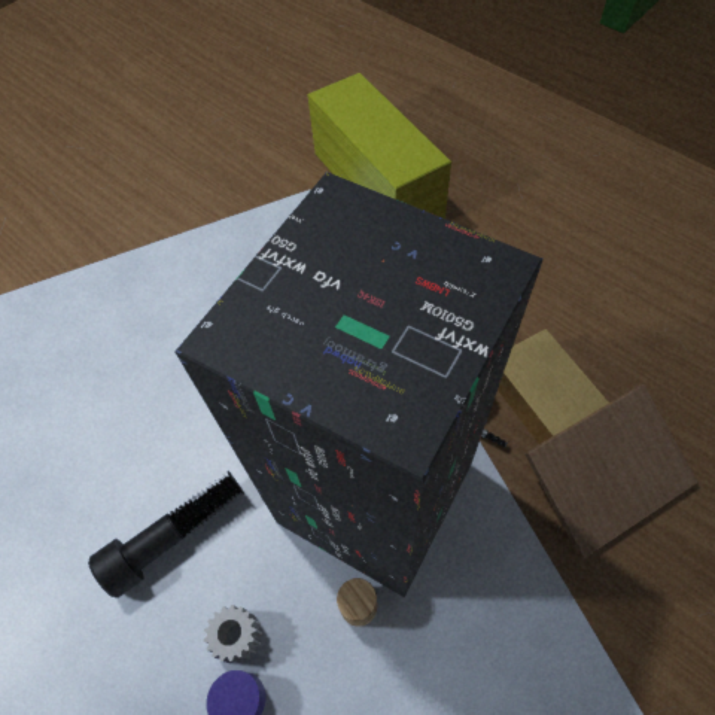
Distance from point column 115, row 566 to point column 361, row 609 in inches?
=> 5.8 inches
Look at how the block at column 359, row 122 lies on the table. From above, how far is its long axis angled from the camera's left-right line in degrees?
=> 58°
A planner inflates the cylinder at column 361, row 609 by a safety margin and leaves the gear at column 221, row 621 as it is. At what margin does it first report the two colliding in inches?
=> 1.9 inches
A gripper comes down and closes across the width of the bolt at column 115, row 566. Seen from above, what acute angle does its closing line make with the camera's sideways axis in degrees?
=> 56°
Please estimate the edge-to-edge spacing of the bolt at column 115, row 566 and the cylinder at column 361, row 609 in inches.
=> 3.5 inches
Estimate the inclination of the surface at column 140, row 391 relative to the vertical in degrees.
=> 90°
